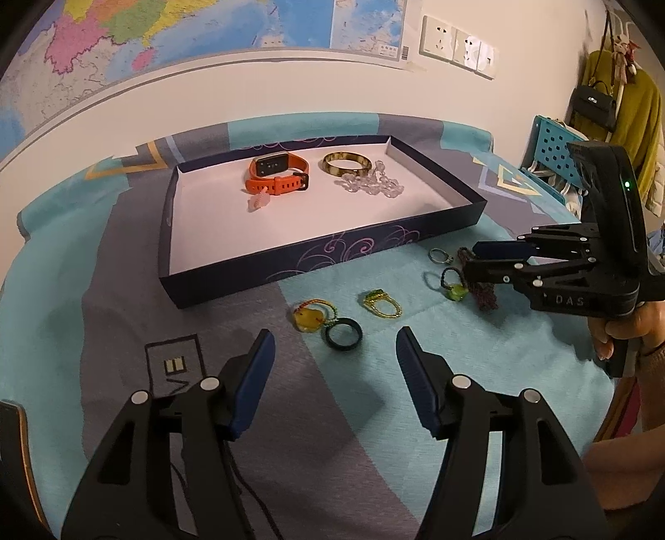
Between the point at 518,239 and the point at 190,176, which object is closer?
the point at 518,239

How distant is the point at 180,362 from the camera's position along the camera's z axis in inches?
4.91

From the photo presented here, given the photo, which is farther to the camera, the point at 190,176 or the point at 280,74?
the point at 280,74

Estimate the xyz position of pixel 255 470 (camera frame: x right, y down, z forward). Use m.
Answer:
(-0.038, 0.099, 0.091)

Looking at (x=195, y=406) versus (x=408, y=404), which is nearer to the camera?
(x=195, y=406)

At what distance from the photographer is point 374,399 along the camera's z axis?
0.125 metres

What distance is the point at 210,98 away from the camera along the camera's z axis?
273mm

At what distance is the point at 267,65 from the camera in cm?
27.2

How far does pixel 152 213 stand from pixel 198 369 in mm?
187

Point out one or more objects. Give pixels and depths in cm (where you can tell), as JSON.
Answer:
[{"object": "dark ring", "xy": [343, 337]}, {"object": "green charm", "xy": [455, 289], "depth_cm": 17.5}, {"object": "orange watch", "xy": [277, 173]}, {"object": "dark blue box", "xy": [333, 258], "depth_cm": 18.3}, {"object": "yellow pendant ring", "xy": [310, 318]}, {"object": "silver ring", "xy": [439, 256]}]

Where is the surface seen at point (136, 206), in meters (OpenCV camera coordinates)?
(-0.228, -0.071, 0.223)

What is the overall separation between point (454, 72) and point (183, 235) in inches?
22.55

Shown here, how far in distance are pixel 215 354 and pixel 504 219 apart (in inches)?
13.19

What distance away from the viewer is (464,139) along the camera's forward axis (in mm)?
490

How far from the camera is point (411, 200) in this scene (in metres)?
0.264

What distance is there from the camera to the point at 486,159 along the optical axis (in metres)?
0.426

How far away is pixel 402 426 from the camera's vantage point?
0.374 feet

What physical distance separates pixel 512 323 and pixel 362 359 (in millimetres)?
127
